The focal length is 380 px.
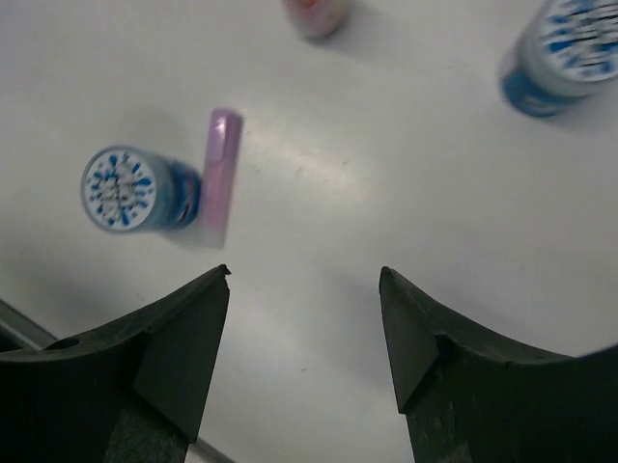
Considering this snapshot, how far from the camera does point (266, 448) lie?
0.330 m

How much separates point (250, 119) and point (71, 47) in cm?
19.0

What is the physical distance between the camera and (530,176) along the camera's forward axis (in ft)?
0.943

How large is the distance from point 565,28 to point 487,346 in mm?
229

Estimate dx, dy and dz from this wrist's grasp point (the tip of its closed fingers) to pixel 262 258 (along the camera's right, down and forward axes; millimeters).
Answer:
(-42, 6, 176)

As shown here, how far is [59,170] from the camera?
0.356m

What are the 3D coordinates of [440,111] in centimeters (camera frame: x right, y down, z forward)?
(9.7, -9.2, 29.7)

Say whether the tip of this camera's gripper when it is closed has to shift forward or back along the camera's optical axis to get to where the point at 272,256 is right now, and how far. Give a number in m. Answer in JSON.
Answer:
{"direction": "forward", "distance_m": 0.174}

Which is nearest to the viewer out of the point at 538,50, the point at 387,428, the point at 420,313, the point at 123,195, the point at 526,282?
the point at 420,313

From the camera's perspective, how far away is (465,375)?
6.3 centimetres

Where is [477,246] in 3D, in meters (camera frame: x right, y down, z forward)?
(0.125, 0.014, 0.295)

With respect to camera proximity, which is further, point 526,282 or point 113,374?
point 526,282

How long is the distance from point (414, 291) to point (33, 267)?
1.294 ft

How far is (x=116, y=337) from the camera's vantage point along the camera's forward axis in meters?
0.081

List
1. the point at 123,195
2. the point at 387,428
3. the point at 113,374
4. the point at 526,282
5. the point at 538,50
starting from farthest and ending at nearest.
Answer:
the point at 387,428, the point at 526,282, the point at 123,195, the point at 538,50, the point at 113,374

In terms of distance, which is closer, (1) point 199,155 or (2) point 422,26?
(2) point 422,26

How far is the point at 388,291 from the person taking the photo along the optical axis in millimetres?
134

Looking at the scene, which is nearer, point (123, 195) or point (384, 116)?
point (123, 195)

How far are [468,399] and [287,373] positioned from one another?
285mm

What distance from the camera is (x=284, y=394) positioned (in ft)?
1.069

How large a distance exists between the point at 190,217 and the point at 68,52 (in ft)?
0.658

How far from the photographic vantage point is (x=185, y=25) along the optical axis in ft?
1.084

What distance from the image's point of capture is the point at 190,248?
336mm

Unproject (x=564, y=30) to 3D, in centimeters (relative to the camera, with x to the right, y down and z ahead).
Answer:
(14.4, -11.6, 21.9)

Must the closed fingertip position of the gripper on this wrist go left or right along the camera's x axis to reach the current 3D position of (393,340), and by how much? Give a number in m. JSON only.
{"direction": "right", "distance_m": 0.031}

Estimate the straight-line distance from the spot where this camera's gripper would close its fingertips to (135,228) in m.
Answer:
0.176

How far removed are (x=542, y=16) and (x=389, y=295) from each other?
0.206 m
